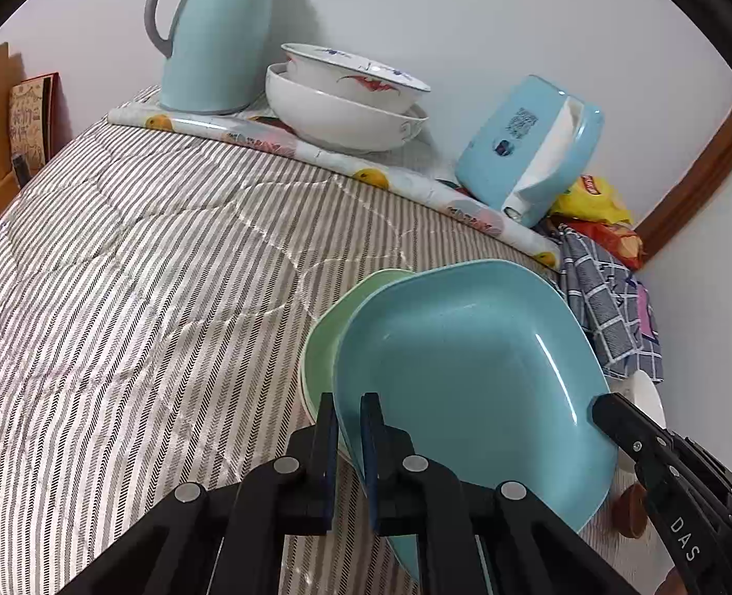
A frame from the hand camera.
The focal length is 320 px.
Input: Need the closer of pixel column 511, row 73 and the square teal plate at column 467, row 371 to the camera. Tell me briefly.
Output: The square teal plate at column 467, row 371, I think.
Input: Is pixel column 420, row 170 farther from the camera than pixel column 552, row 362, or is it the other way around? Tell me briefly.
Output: Farther: pixel column 420, row 170
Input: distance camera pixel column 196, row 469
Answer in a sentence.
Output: It's roughly 13.5 centimetres from the lens.
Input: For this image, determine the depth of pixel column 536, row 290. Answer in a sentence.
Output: Pixel column 536, row 290 sits about 16.0 centimetres away.
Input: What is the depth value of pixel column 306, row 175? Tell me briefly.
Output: Maybe 30.3 centimetres.
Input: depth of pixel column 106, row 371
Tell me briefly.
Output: Roughly 14.0 centimetres from the viewpoint.
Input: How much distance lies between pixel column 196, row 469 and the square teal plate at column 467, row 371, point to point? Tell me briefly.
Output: Approximately 15.2 centimetres.
